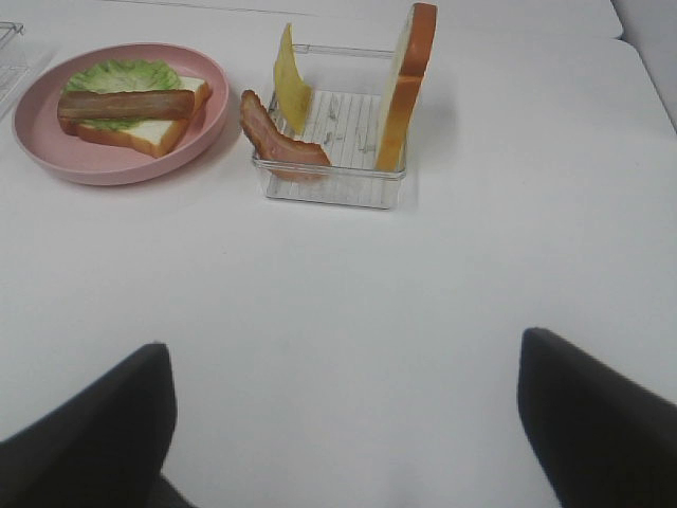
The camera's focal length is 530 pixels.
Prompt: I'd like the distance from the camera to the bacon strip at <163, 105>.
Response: 51.9 cm

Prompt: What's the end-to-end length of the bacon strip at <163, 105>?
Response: 12.6 cm

